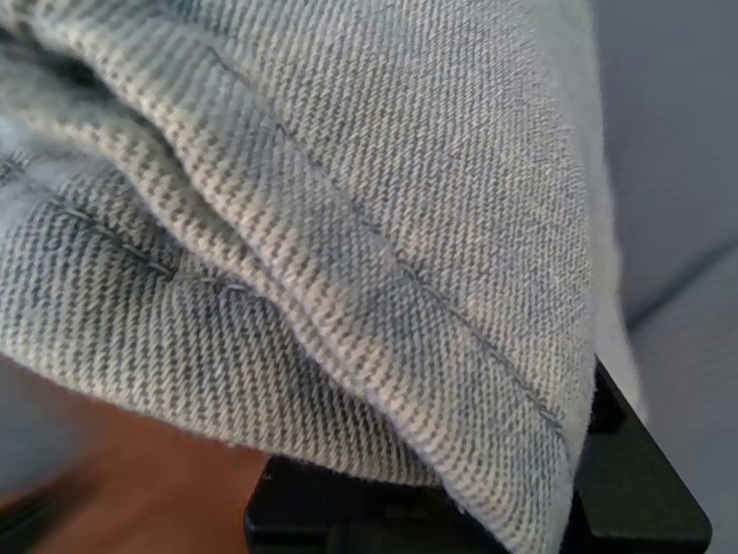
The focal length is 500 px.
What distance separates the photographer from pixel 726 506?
0.24 m

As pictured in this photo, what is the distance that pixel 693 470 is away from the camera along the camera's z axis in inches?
9.87

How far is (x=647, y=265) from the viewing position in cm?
26.1

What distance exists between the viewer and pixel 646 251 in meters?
0.26

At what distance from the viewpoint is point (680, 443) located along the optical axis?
254mm
